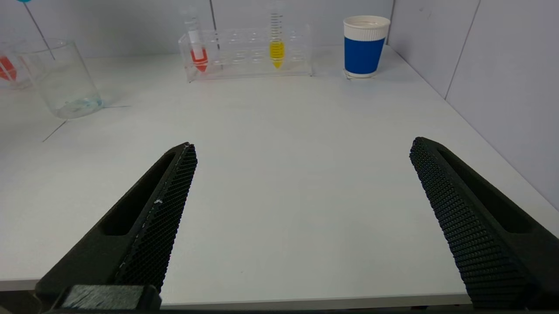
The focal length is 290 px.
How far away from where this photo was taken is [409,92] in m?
0.468

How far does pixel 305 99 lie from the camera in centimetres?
46.3

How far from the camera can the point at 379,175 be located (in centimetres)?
31.7

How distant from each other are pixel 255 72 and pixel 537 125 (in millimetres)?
423

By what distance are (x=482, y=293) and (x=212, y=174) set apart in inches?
11.26

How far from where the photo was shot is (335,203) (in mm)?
287

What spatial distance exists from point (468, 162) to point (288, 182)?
210mm

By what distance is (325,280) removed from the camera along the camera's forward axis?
0.738ft

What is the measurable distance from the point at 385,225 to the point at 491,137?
204mm

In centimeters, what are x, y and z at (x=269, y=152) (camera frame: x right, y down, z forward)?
(-1.6, -1.0, 35.6)

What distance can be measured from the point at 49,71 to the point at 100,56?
328 mm

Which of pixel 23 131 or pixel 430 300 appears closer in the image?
pixel 430 300

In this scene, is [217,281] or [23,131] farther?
[23,131]

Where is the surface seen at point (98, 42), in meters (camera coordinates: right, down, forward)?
(-0.427, -0.275, 0.658)

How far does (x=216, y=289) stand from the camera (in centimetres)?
22.3

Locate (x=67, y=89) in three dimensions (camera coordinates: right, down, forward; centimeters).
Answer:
(-32.0, -10.7, 42.2)

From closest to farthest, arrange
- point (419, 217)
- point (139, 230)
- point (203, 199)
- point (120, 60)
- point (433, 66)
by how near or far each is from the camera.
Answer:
1. point (139, 230)
2. point (419, 217)
3. point (203, 199)
4. point (433, 66)
5. point (120, 60)

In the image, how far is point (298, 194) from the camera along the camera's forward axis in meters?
0.299

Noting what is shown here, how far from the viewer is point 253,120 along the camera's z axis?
0.420 m

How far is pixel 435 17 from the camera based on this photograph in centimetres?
46.1

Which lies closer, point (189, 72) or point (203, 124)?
point (203, 124)

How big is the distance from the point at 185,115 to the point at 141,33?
35.0 cm

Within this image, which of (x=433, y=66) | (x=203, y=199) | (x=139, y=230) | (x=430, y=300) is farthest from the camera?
(x=433, y=66)
